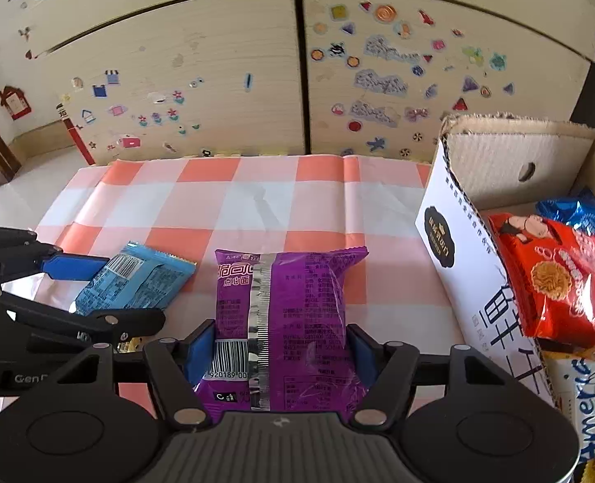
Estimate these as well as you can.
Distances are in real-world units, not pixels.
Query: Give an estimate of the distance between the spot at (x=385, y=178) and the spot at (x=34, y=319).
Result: about 25.7 cm
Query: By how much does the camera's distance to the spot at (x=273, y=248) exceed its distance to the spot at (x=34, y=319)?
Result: about 11.8 cm
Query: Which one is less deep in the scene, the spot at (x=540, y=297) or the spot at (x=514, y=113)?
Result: the spot at (x=540, y=297)
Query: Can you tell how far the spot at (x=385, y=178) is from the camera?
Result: about 24.8 cm
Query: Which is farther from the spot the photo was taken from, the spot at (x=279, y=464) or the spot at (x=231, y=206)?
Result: the spot at (x=231, y=206)
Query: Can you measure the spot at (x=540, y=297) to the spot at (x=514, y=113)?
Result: about 20.6 cm
